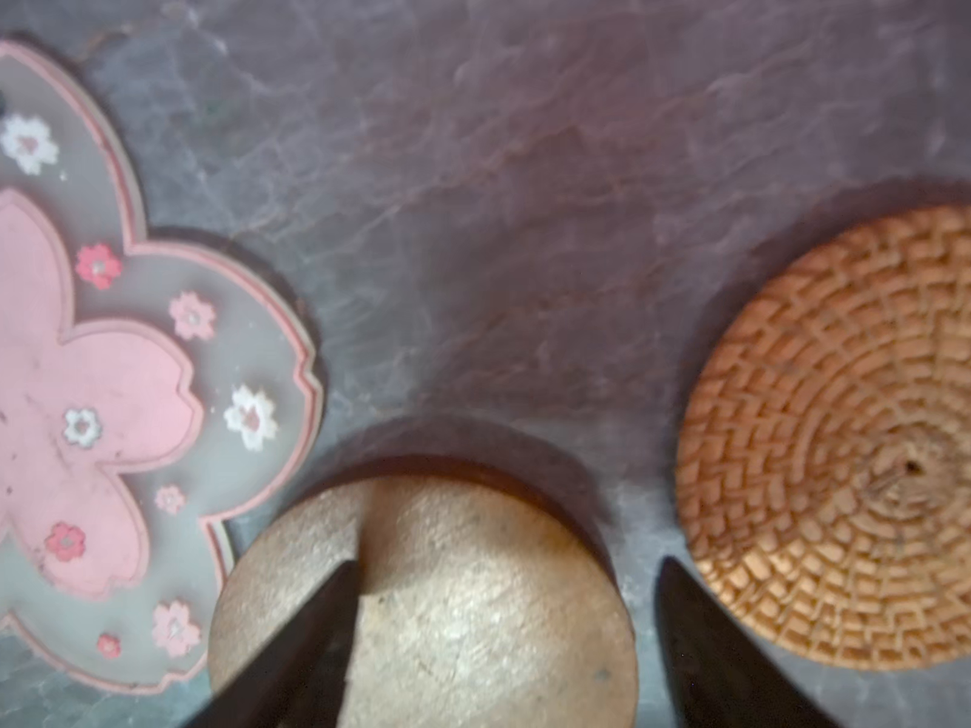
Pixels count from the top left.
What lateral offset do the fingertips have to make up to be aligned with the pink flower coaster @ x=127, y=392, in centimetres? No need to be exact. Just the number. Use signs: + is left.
9

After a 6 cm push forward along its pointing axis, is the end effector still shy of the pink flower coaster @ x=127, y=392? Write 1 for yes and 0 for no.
0

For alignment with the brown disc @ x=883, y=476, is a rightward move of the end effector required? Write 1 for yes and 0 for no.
1

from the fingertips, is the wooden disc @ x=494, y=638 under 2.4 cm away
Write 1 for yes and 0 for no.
1

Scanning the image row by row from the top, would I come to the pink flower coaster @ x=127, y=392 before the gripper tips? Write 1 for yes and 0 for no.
1

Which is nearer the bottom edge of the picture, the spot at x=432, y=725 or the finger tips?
the spot at x=432, y=725

